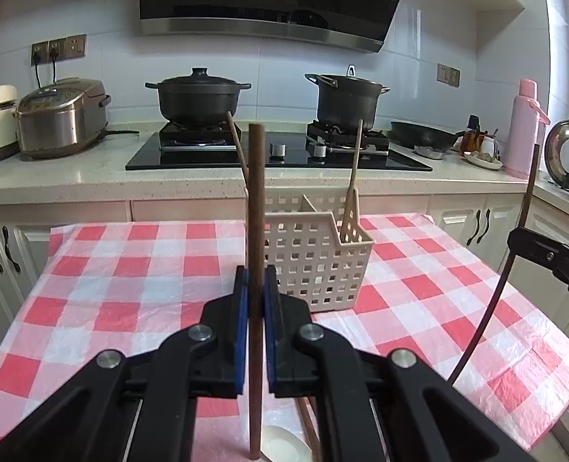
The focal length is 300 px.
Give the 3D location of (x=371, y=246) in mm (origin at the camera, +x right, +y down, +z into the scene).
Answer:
(103, 19, 342)

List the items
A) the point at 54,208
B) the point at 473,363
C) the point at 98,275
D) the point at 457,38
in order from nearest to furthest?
the point at 473,363 → the point at 98,275 → the point at 54,208 → the point at 457,38

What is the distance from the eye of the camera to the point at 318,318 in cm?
36.9

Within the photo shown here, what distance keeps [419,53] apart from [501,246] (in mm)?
938

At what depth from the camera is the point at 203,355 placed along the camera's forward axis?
0.073 metres

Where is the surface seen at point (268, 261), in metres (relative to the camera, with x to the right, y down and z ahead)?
(-0.017, 0.033, 0.318)

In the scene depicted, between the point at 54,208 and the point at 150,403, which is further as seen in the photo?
the point at 54,208

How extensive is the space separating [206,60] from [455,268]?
1010 millimetres

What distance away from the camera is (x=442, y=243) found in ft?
1.909

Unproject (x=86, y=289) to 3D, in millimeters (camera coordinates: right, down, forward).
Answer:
(-281, 92, 354)

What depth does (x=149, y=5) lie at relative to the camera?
660 millimetres

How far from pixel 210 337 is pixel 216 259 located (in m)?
0.408

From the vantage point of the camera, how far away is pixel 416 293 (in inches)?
16.76

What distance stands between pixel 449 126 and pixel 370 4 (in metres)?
0.817

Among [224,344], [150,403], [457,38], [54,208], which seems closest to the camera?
[150,403]

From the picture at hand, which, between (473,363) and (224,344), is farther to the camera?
(473,363)

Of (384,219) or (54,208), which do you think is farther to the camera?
(384,219)

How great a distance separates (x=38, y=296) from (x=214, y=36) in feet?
3.265

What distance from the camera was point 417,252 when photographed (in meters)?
0.540

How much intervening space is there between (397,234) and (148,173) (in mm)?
531

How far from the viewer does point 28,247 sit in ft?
1.667

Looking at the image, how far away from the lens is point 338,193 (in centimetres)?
38.7

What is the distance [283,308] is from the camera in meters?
0.093
